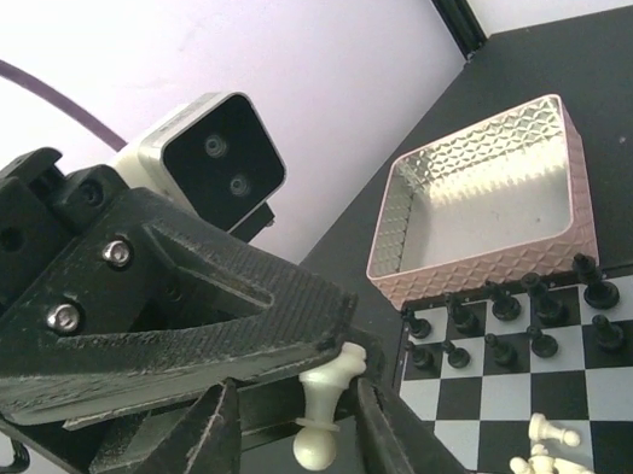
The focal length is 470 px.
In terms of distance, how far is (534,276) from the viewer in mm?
310

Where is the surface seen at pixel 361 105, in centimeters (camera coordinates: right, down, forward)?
(6.4, -18.8, 68.5)

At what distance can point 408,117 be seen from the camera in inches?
28.65

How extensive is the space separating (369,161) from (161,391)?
0.641 meters

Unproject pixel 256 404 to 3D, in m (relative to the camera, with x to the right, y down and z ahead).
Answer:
(-0.014, 0.038, 0.106)

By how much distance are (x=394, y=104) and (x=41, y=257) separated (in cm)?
65.2

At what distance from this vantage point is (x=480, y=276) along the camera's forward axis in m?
0.375

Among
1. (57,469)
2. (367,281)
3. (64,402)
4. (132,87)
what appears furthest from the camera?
(57,469)

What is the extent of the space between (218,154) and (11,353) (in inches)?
3.79

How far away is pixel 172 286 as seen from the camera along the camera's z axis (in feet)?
0.453

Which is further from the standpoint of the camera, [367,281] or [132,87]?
[132,87]

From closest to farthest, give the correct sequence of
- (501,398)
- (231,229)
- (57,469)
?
1. (231,229)
2. (501,398)
3. (57,469)

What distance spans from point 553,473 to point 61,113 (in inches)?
21.40

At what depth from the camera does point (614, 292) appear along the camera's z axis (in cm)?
30.5

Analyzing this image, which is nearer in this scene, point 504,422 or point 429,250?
point 504,422

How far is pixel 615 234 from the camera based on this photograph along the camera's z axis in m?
0.356

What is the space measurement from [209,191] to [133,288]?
0.195ft

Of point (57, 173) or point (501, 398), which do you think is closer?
point (57, 173)

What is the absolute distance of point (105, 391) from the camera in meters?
0.095

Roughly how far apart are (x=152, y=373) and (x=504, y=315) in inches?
11.92

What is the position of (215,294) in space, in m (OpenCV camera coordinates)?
(-0.030, 0.017, 0.137)

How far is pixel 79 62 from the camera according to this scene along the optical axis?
19.77 inches

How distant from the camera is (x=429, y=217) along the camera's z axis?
0.501m
